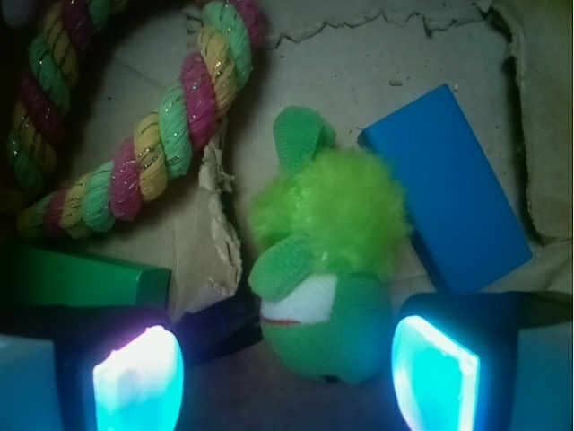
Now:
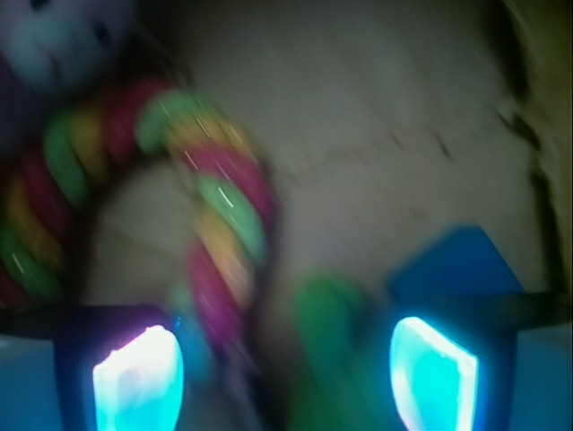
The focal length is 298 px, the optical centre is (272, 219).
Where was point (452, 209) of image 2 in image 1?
[429, 81]
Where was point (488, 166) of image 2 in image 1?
[465, 47]
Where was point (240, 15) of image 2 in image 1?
out of view
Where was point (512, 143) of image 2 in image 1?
[488, 30]
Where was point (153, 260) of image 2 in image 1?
[153, 105]
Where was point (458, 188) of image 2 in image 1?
[436, 62]
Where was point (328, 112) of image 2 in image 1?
out of view
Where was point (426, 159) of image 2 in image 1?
[408, 35]
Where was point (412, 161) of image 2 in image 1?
[395, 35]
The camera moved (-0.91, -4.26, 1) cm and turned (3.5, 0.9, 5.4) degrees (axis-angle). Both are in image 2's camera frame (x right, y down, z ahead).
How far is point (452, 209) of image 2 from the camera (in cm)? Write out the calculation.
Same point in image 1: (429, 81)
Lens distortion: too large to triangulate
Estimated depth ≈ 9.1 cm
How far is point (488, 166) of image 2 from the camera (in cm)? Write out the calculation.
Same point in image 1: (465, 47)
Lens distortion: too large to triangulate
Estimated depth ≈ 9.0 cm
